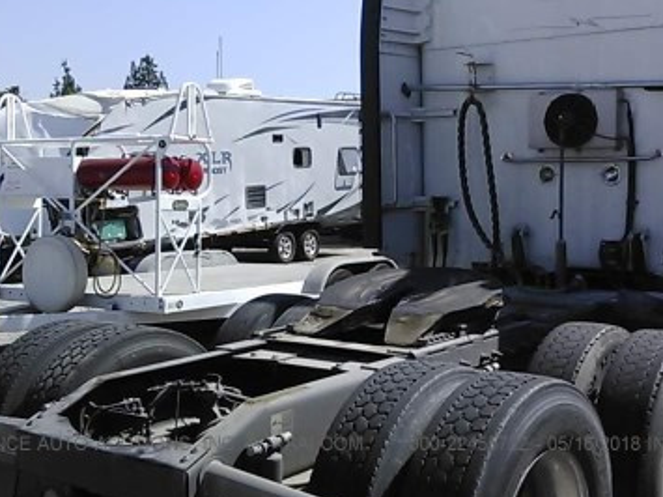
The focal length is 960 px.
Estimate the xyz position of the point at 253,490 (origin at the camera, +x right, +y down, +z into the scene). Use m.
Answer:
(-0.23, 0.73, 2.94)

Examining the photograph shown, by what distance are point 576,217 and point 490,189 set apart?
64 centimetres

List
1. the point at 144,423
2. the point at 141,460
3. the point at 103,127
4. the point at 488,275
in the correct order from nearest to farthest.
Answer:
the point at 141,460, the point at 144,423, the point at 488,275, the point at 103,127

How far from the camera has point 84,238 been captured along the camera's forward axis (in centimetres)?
965

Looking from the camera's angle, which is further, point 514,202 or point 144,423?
point 514,202

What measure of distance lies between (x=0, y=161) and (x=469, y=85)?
19.1 feet

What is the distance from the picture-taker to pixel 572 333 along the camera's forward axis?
15.0 ft

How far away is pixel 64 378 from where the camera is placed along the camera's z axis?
167 inches

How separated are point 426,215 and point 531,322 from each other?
1811mm

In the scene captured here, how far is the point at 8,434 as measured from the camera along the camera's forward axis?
3.54 meters

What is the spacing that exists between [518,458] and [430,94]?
154 inches

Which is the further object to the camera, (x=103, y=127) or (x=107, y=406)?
(x=103, y=127)

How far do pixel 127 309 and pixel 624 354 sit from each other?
545 cm

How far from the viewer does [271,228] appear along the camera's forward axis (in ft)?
62.9

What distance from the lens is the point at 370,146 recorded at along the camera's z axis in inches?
257

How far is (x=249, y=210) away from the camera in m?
18.5

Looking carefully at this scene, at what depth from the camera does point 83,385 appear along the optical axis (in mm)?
4022

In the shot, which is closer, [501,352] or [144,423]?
[144,423]

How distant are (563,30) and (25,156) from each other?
21.5ft

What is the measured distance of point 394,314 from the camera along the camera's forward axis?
15.6ft

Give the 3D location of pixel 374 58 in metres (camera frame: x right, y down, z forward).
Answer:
(0.29, -1.28, 6.44)

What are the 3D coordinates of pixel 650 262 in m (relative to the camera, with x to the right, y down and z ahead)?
(1.99, 0.09, 5.88)

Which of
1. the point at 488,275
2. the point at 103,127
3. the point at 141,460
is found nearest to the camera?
the point at 141,460
